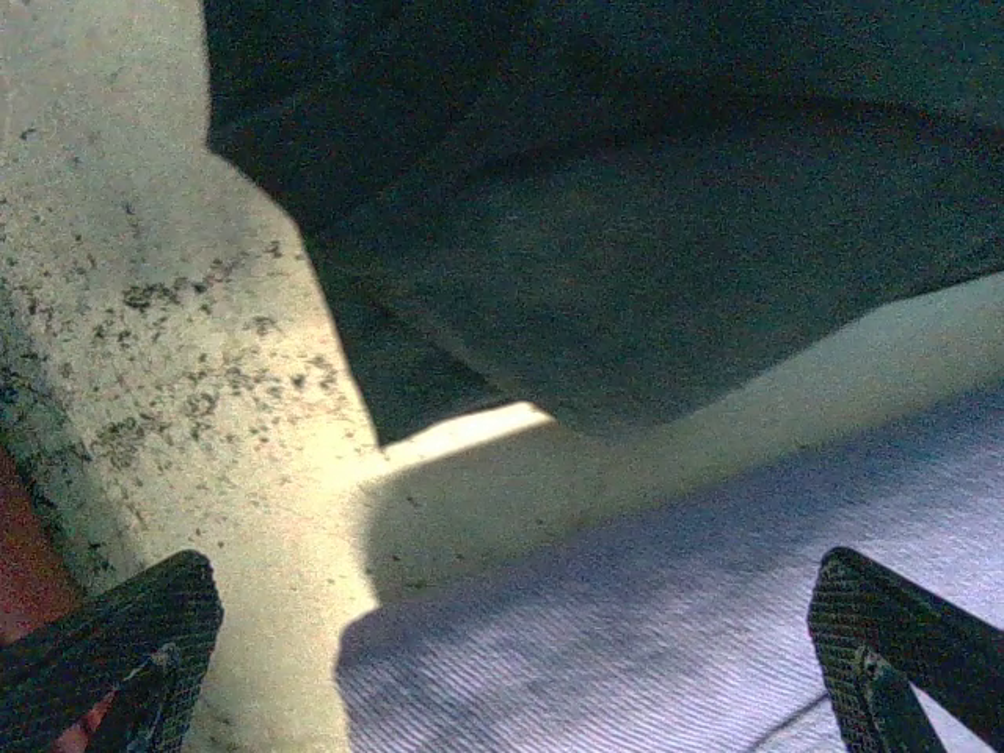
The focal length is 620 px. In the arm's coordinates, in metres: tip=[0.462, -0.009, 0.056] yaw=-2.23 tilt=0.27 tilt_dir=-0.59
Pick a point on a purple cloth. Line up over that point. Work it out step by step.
Purple cloth: at (706, 626)
Where the gripper would land: (516, 473)
Error right in the picture ≈ 0.034 m
Error up in the picture ≈ -0.014 m
Picture right, in the arm's axes = (cos(yaw), sin(yaw)) = (cos(-2.23), sin(-2.23)) = (-0.612, -0.790)
Picture up, in the arm's axes = (-sin(yaw), cos(yaw)) = (0.790, -0.612)
Move = error right × picture right + error up × picture up = 0.034 × (-0.612, -0.790) + (-0.014) × (0.790, -0.612) = (-0.032, -0.018) m
Goal = tip + move = (0.462, -0.009) + (-0.032, -0.018) = (0.430, -0.027) m
Distance to move = √((-0.032)² + (-0.018)²) = 0.037 m
Lined up to begin with (within 0.02 m)? 0.037 ≥ 0.02, so no
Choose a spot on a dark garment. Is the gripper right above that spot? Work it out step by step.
Dark garment: at (659, 236)
Where the gripper would land: (516, 473)
Error right in the picture ≈ 0.027 m
Error up in the picture ≈ 0.052 m
Picture right, in the arm's axes = (cos(yaw), sin(yaw)) = (cos(-2.23), sin(-2.23)) = (-0.612, -0.790)
Picture up, in the arm's axes = (-sin(yaw), cos(yaw)) = (0.790, -0.612)
Move = error right × picture right + error up × picture up = 0.027 × (-0.612, -0.790) + 0.052 × (0.790, -0.612) = (0.025, -0.053) m
Goal = tip + move = (0.462, -0.009) + (0.025, -0.053) = (0.487, -0.062) m
Distance to move = √(0.025² + (-0.053)²) = 0.059 m
Lined up (within 0.02 m)? 0.059 ≥ 0.02, so no
